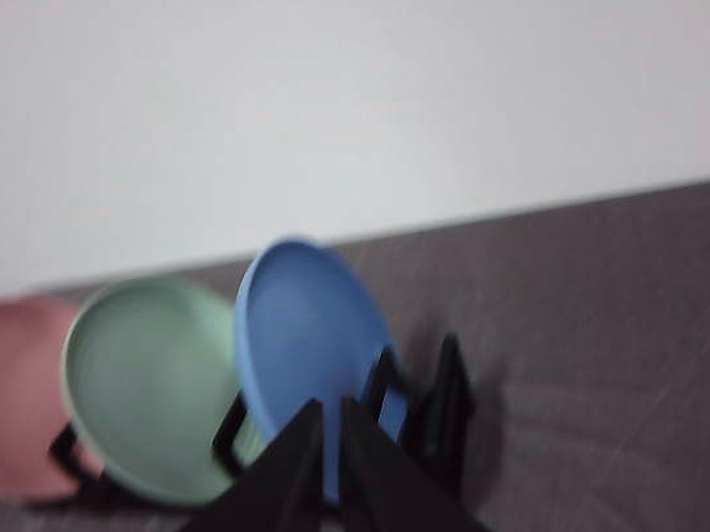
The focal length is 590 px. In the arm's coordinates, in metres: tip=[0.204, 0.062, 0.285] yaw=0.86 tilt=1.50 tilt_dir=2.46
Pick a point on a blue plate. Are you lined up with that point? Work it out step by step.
Blue plate: at (307, 338)
Where the gripper would land, going straight down: below the picture
Gap right in the picture ≈ -0.068 m
Gap up in the picture ≈ 0.283 m
Picture right, in the arm's axes = (cos(yaw), sin(yaw)) = (cos(0.86), sin(0.86)) = (0.652, 0.758)
Picture up, in the arm's axes = (-sin(yaw), cos(yaw)) = (-0.758, 0.652)
Move = gap right · picture right + gap up · picture up = -0.068 · (0.652, 0.758) + 0.283 · (-0.758, 0.652) = (-0.259, 0.133) m
New position = tip + move = (0.204, 0.062) + (-0.259, 0.133) = (-0.055, 0.195) m
Distance to move = √((-0.259)² + 0.133²) = 0.291 m
Lined up (within 0.02 m)? 0.291 ≥ 0.02, so no
